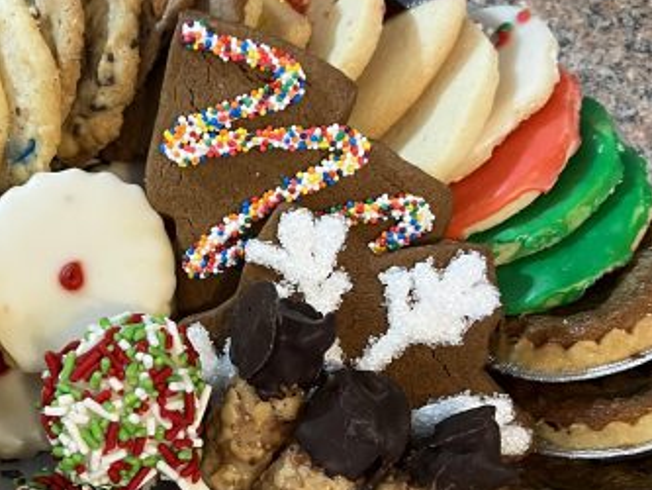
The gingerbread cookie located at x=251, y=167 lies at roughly 0.55 m from the camera.
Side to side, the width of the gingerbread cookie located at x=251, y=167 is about 0.08 m.
